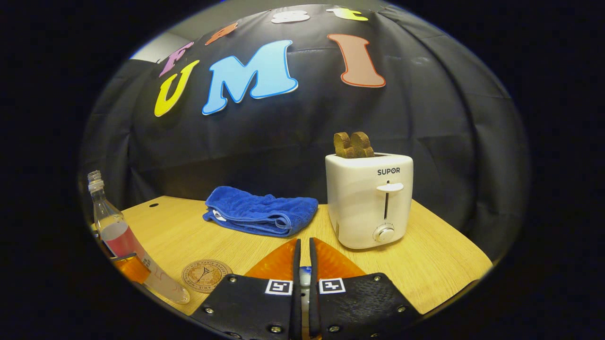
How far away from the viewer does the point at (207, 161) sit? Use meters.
about 0.441 meters

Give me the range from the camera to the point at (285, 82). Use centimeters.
about 36.5 centimeters

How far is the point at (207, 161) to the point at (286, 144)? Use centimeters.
about 28.7 centimeters

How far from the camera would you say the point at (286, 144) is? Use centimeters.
about 41.7 centimeters

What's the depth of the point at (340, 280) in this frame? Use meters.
about 0.060 meters

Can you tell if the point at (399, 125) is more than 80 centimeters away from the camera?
no

